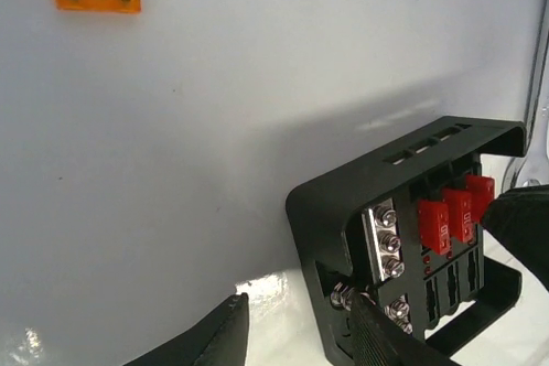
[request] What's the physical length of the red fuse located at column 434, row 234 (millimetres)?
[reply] 19 mm
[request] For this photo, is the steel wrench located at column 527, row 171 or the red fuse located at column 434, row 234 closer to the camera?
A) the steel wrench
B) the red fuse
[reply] B)
